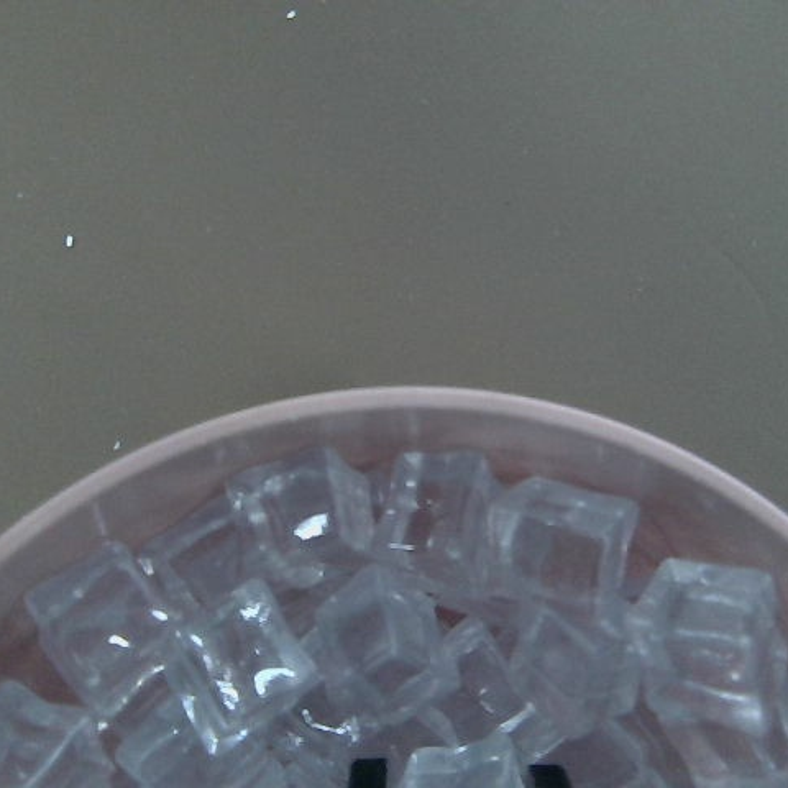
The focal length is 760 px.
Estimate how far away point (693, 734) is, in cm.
14.7
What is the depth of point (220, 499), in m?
0.148
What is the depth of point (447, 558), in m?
0.151
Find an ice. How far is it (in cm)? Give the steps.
Position in the image: (105, 624)
Endpoints: (64, 570), (150, 688)
Size in the image = sqrt((150 - 64)**2 + (688 - 570)**2) = 146 px
Real size ~ 2.8 cm
Distance from the camera = focal length * real size / size in the image = 760 * 2.8 / 146 = 14.6 cm
